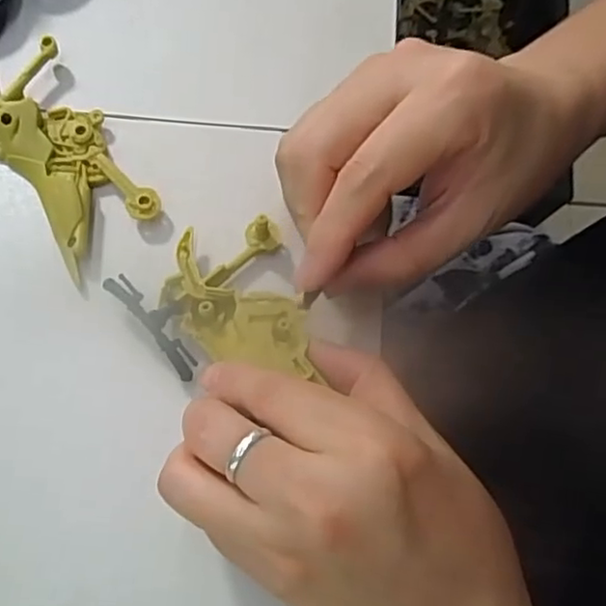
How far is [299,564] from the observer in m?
0.16

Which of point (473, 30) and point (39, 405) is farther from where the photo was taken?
point (473, 30)

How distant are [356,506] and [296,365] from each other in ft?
0.25

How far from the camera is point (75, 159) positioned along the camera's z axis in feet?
0.83

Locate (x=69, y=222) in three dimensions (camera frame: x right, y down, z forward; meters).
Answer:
(-0.094, -0.030, 0.241)

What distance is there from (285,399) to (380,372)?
46mm

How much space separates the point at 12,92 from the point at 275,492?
20.3 centimetres

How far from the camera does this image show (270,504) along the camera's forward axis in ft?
0.54

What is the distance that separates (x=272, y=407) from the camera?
186mm

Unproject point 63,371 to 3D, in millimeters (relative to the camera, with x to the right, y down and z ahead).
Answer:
(-98, 29, 237)

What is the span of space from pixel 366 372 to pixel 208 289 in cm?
6.7

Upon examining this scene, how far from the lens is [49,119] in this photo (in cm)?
26.1

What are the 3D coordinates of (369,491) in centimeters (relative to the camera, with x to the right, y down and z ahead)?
(1.5, 5.0, 15.8)

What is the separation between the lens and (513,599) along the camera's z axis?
187 mm

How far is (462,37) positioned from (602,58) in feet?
2.42

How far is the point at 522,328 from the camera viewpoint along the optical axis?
44.4 cm

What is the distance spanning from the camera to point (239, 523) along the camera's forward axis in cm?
16.7

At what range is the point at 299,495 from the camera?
160 millimetres
